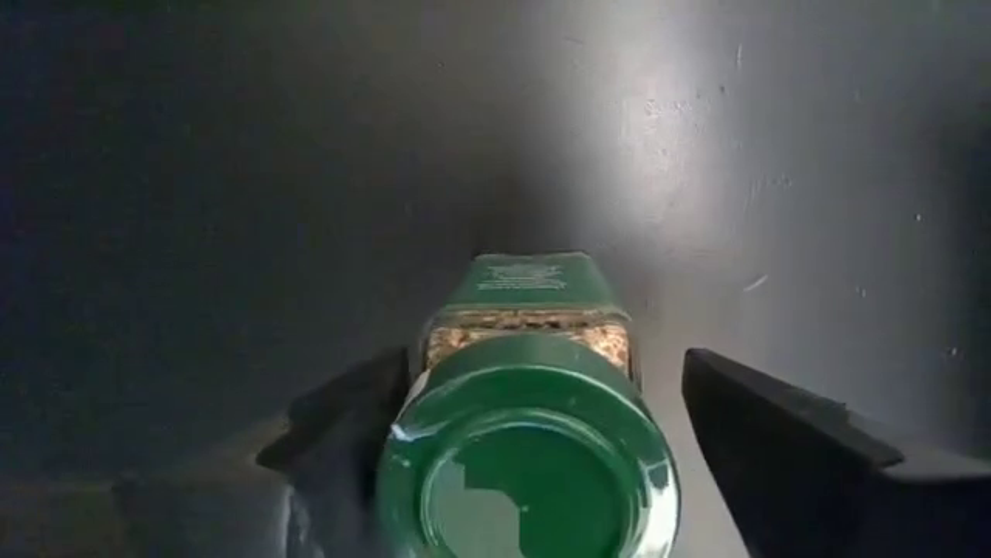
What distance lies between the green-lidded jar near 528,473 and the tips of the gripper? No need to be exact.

4cm

